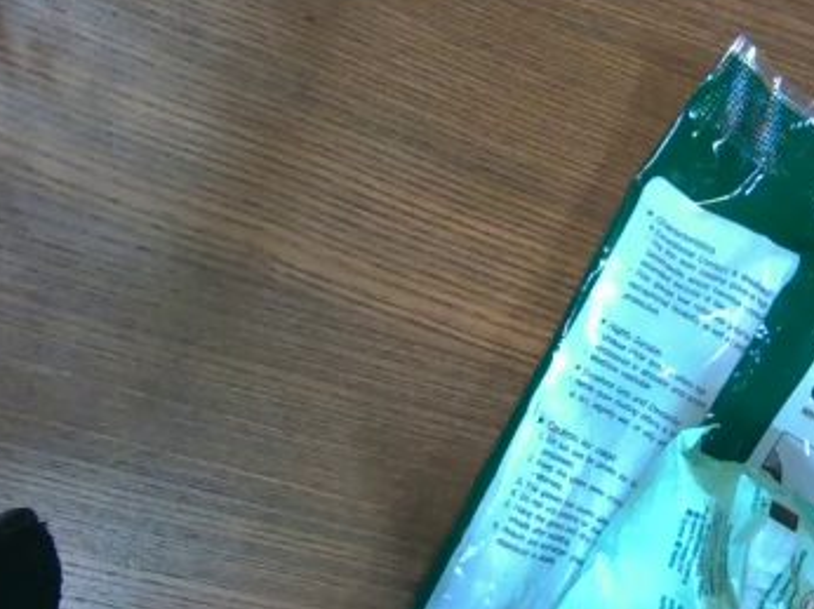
Tell me the along-axis distance from the gripper's tips to the packet at (796, 292). Report lengths in centimetres.
Answer:
13.3 cm.
How far do the fingertips need to slide left or right to match up with the packet at (796, 292) in centimetres?
Answer:
Right 9.2 cm.
